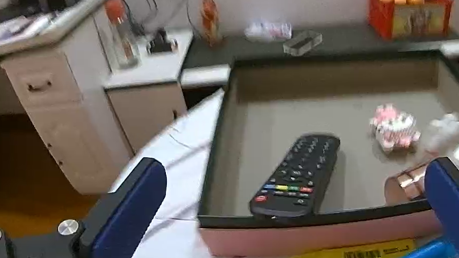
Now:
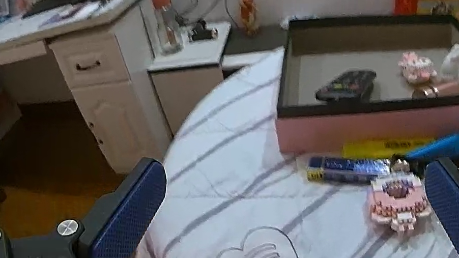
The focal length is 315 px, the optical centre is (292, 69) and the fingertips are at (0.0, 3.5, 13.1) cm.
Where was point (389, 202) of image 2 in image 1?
out of view
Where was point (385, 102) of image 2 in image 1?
[345, 213]
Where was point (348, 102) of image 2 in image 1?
[292, 219]
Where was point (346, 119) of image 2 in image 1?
[292, 232]
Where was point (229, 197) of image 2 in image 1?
out of view
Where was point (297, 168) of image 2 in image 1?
out of view
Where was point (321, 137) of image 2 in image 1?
[261, 246]
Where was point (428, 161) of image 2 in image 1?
out of view
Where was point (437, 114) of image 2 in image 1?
[417, 219]
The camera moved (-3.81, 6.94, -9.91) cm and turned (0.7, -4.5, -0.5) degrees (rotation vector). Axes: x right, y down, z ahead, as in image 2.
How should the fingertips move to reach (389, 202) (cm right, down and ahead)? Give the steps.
In image 1: out of view, so can't triangulate
Estimated depth ~ 22.4 cm
Right of the camera ~ 7.6 cm
Down from the camera ~ 10.5 cm
Offset = (right, down, depth) - fingertips = (7.6, 10.5, 22.4) - (0.0, 3.5, 13.1) = (7.6, 7.0, 9.3) cm
Is that point where the fingertips would close? no
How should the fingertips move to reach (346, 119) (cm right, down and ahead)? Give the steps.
In image 1: (292, 232)
Lens distortion: too large to triangulate
Estimated depth ~ 29.8 cm
Right of the camera ~ 5.3 cm
Down from the camera ~ 4.8 cm
Offset = (right, down, depth) - fingertips = (5.3, 4.8, 29.8) - (0.0, 3.5, 13.1) = (5.3, 1.3, 16.7) cm
Is that point where the fingertips would close? no
